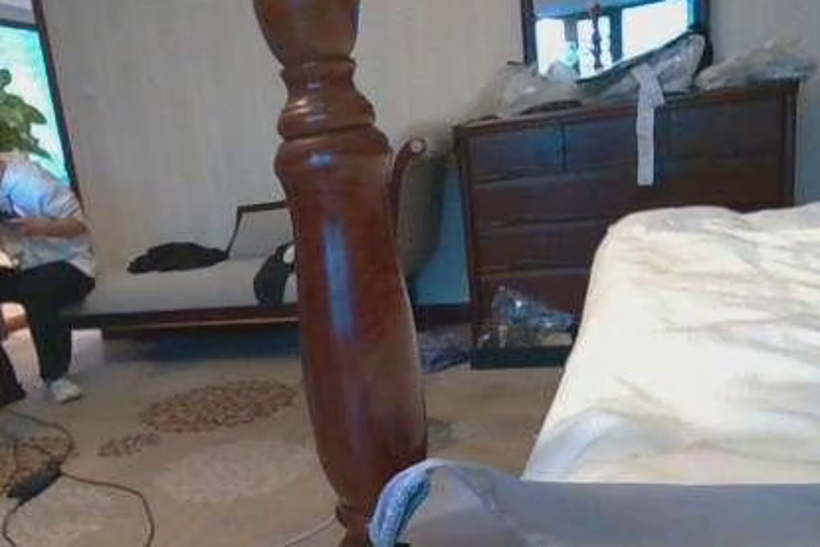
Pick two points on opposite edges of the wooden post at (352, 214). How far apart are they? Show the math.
Real span: about 7.2 cm
Edge pixels: (294, 223), (386, 210)
Apparent span = sqrt((386 - 294)^2 + (223 - 210)^2) = 93 px
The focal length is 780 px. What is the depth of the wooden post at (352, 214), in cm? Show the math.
Depth = focal length * real span / apparent span = 780 * 7.2 / 93 = 60.4 cm
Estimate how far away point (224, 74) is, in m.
3.73
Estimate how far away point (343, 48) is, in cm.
57.4
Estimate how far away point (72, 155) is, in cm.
415.0
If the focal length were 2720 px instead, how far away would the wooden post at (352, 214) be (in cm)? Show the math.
Depth = focal length * real span / apparent span = 2720 * 7.2 / 93 = 210.6 cm
